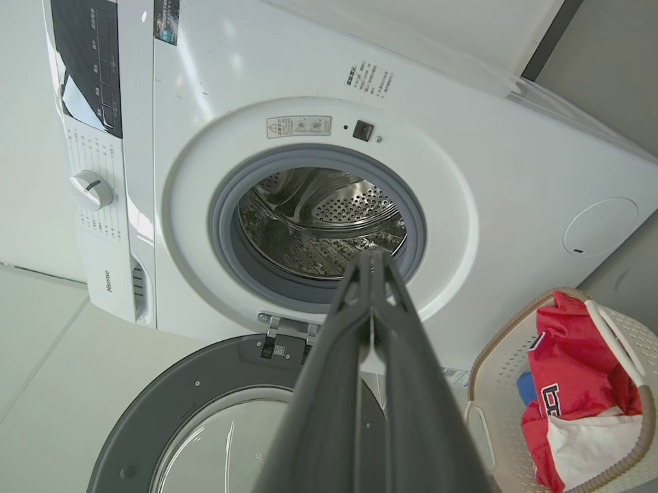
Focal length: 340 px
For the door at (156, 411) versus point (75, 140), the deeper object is the door at (156, 411).
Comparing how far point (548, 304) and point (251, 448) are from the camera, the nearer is point (548, 304).
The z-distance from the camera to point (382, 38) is 40 cm.
